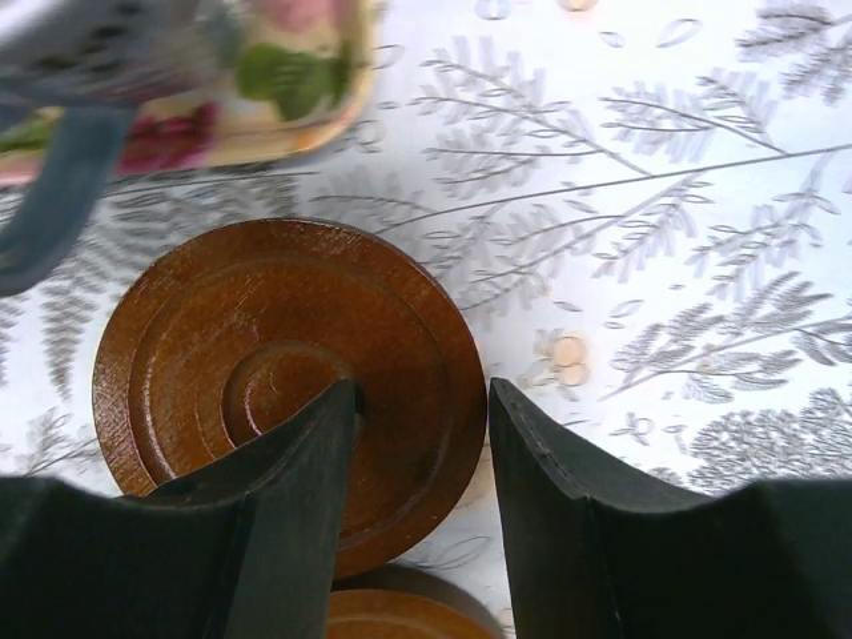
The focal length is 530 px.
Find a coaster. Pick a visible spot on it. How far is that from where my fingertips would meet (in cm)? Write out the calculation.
Where the fingertips would meet: pixel (421, 392), depth ≈ 14.9 cm
Coaster: pixel (241, 325), depth ≈ 14.1 cm
Forward = object depth − fingertip depth = 14.1 − 14.9 = -0.8 cm
Right of the fingertips ≈ -4.8 cm
Down from the fingertips ≈ -1.9 cm
Straight-line distance = √(forward² + right² + down²) = √((-0.8)² + (-4.8)² + (-1.9)²) = 5.2 cm
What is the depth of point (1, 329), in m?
0.146
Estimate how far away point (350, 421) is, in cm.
13.6
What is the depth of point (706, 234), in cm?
15.3
